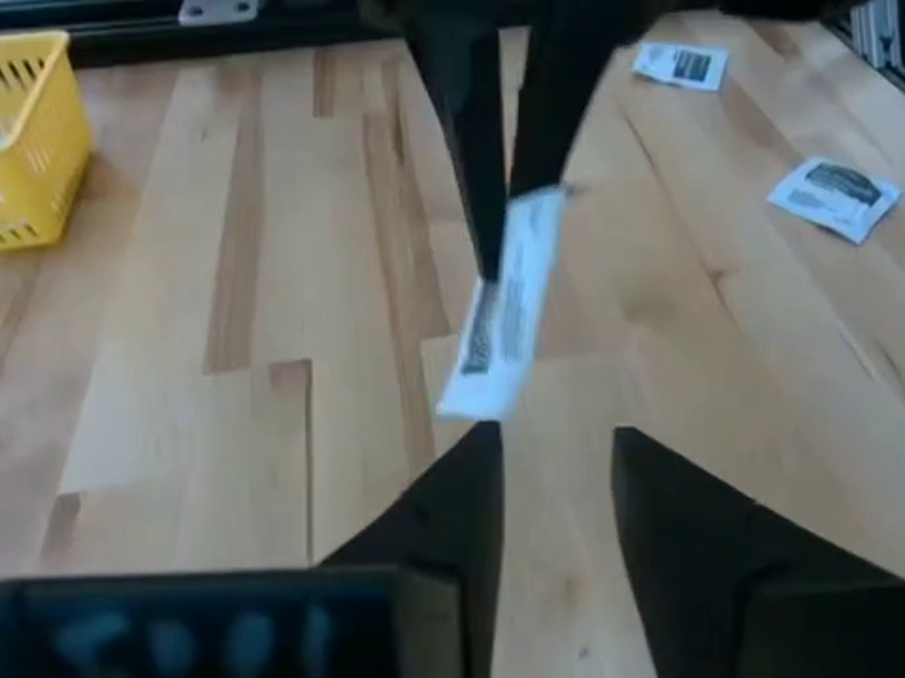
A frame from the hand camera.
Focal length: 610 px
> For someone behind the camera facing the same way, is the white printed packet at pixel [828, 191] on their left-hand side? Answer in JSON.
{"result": "no"}
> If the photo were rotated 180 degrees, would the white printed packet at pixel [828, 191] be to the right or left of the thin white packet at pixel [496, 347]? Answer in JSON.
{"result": "left"}
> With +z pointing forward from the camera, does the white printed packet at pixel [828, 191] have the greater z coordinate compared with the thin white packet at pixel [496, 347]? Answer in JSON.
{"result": "yes"}
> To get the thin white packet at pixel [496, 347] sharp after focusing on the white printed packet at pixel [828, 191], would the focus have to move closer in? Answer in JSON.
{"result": "yes"}
